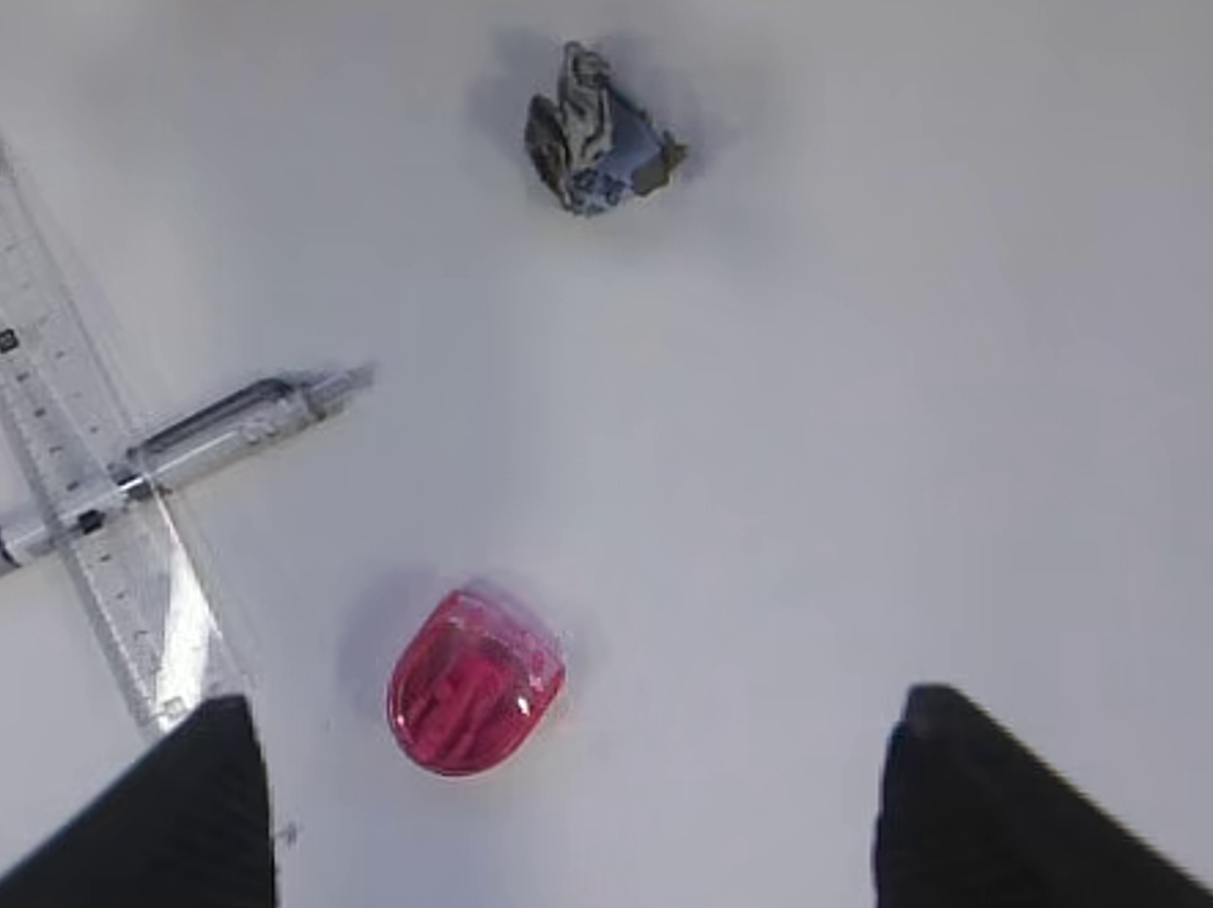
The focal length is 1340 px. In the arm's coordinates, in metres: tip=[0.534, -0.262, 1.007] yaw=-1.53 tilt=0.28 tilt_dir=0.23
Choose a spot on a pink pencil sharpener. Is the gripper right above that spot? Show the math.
Pink pencil sharpener: pixel (478, 676)
Where the gripper would land: (596, 416)
Offset right in the picture ~ -0.029 m
Offset up in the picture ~ -0.061 m
Picture right, in the arm's axes = (cos(yaw), sin(yaw)) = (cos(-1.53), sin(-1.53)) = (0.041, -0.999)
Picture up, in the arm's axes = (-sin(yaw), cos(yaw)) = (0.999, 0.041)
Move = offset right * picture right + offset up * picture up = -0.029 * (0.041, -0.999) + (-0.061) * (0.999, 0.041) = (-0.062, 0.026) m
New position = tip + move = (0.534, -0.262) + (-0.062, 0.026) = (0.472, -0.236) m
Length of the move = sqrt((-0.062)**2 + 0.026**2) = 0.067 m
Lined up (within 0.02 m)? 0.067 >= 0.02, so no
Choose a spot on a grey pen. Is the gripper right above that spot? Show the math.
Grey pen: pixel (264, 415)
Where the gripper would land: (596, 416)
Offset right in the picture ~ -0.082 m
Offset up in the picture ~ 0.001 m
Picture right, in the arm's axes = (cos(yaw), sin(yaw)) = (cos(-1.53), sin(-1.53)) = (0.041, -0.999)
Picture up, in the arm's axes = (-sin(yaw), cos(yaw)) = (0.999, 0.041)
Move = offset right * picture right + offset up * picture up = -0.082 * (0.041, -0.999) + 0.001 * (0.999, 0.041) = (-0.002, 0.082) m
New position = tip + move = (0.534, -0.262) + (-0.002, 0.082) = (0.532, -0.180) m
Length of the move = sqrt((-0.002)**2 + 0.082**2) = 0.082 m
Lined up (within 0.02 m)? 0.082 >= 0.02, so no
